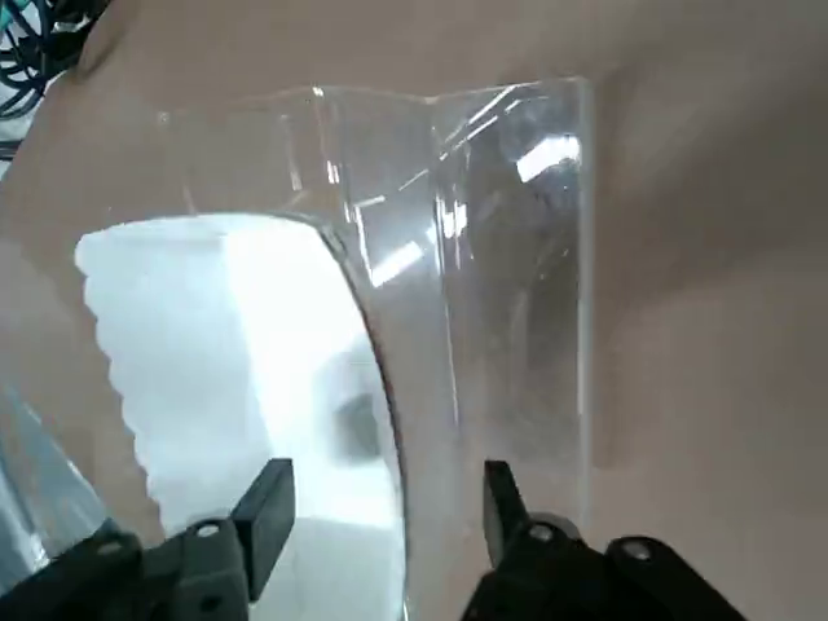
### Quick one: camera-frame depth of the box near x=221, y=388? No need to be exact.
About 21 cm from the camera.

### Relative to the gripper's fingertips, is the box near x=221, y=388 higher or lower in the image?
The box near x=221, y=388 is higher in the image.

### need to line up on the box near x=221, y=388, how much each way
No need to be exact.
Go 7 cm to the left and 1 cm up.

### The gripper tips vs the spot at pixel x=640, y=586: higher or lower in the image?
The gripper tips are higher in the image.

